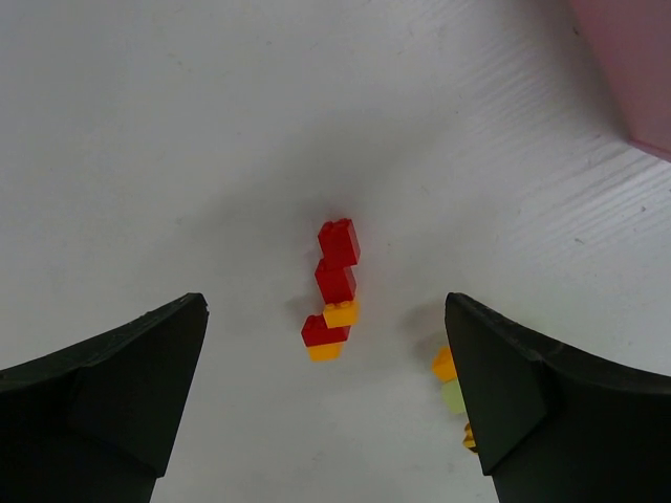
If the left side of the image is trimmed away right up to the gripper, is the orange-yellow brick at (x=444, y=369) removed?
no

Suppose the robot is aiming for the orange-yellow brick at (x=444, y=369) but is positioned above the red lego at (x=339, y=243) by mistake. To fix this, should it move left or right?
right

